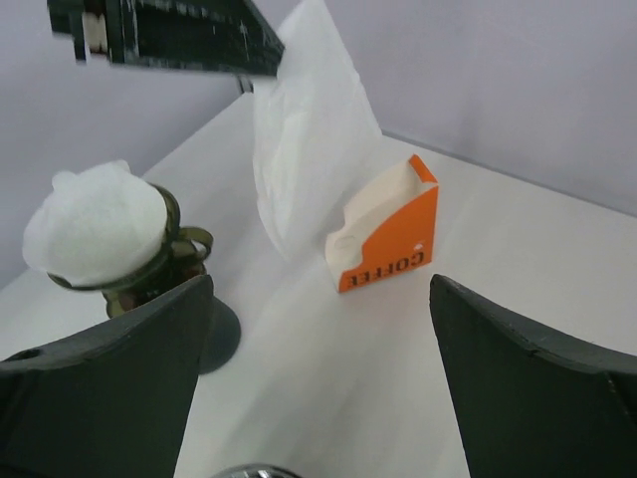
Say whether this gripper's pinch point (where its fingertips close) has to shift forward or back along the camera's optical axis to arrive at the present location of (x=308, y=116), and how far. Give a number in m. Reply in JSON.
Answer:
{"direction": "forward", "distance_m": 0.066}

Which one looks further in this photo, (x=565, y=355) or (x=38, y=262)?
(x=38, y=262)

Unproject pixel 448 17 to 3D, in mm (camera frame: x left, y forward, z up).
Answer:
(-157, 481, 280)

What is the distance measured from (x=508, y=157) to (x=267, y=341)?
1.415ft

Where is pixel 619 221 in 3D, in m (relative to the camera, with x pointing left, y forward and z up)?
(-0.384, 0.499, 0.026)

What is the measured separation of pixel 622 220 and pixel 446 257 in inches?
9.32

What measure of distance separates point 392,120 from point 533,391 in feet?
2.072

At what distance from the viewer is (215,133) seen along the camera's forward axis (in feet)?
2.328

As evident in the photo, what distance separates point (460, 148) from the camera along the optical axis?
0.612 metres

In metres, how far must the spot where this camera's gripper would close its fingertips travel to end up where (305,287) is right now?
0.344

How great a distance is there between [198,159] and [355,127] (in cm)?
49.5

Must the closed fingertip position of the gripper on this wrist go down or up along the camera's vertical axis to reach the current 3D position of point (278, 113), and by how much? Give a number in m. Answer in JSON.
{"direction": "up", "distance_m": 0.086}

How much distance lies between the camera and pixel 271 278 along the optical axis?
1.654 ft

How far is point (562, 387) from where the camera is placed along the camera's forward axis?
6.7 cm

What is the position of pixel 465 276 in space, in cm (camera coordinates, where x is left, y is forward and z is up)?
(-17.4, 47.5, -4.2)

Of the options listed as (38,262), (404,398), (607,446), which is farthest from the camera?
(404,398)

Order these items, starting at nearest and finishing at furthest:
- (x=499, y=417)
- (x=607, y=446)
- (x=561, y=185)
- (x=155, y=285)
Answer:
(x=607, y=446), (x=499, y=417), (x=155, y=285), (x=561, y=185)

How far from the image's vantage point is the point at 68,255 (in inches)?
10.67

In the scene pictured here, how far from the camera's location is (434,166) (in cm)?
59.6

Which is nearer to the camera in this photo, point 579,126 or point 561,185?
point 579,126

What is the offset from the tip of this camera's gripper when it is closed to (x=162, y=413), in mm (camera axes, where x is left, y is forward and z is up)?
(42, -45, -30)

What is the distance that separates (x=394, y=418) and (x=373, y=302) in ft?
0.434

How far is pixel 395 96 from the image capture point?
61.7 cm

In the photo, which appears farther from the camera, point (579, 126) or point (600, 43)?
point (579, 126)

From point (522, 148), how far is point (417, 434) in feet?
1.344

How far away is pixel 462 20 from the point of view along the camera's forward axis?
0.474 metres

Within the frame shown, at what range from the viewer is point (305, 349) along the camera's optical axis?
1.446ft
